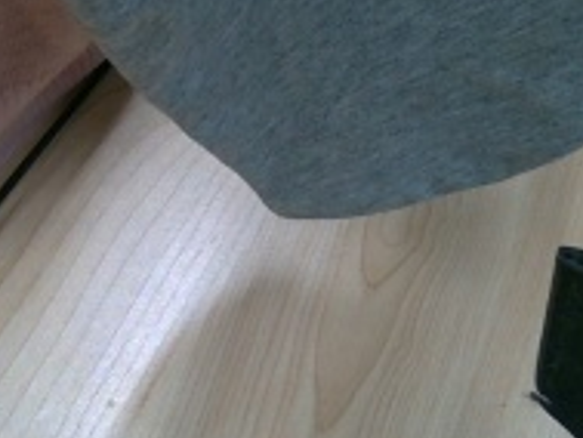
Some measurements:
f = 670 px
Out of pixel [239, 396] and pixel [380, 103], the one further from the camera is pixel [239, 396].
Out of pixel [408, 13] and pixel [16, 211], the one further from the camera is pixel [16, 211].
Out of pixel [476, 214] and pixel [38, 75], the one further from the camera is pixel [476, 214].
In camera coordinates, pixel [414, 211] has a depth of 268 millimeters.
